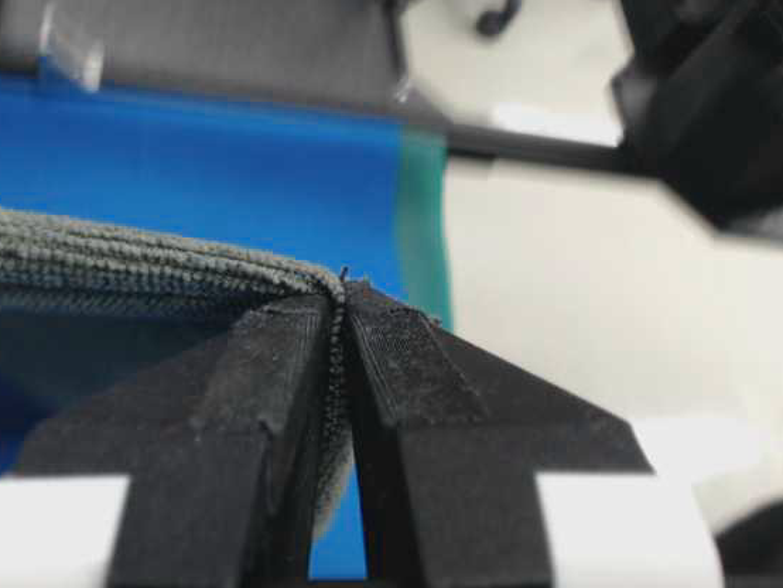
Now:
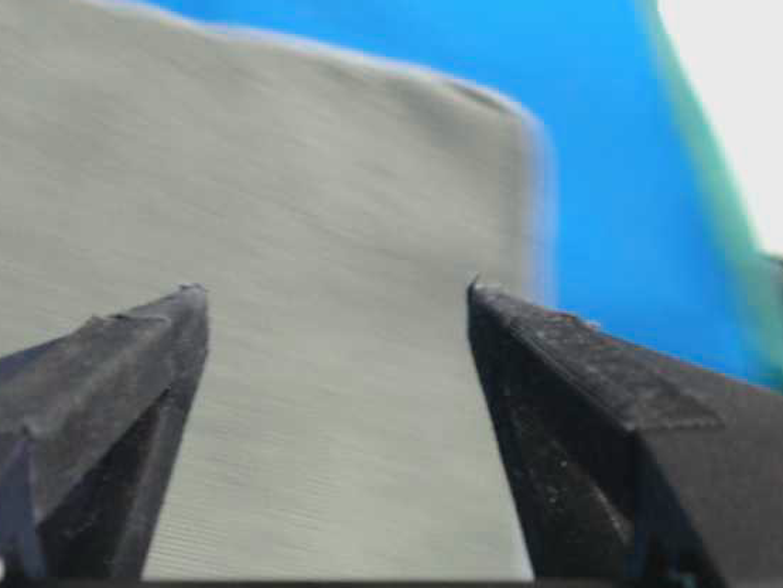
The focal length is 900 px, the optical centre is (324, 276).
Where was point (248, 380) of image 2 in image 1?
out of view
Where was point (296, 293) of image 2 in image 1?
out of view
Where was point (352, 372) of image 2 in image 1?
out of view
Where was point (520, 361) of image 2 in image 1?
on the gripper
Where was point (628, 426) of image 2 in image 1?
on the gripper
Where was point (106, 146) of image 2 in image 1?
out of view
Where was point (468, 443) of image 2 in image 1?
out of view
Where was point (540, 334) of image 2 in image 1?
on the gripper
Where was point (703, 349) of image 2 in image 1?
out of view
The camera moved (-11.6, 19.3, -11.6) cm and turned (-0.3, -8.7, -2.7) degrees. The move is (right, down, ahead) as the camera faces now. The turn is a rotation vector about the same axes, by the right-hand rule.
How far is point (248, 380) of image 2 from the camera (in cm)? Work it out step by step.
Same point in image 1: out of view, so can't triangulate
Estimated depth ≈ 32.4 cm
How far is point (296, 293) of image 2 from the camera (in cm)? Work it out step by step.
Same point in image 1: out of view, so can't triangulate
Estimated depth ≈ 34.2 cm
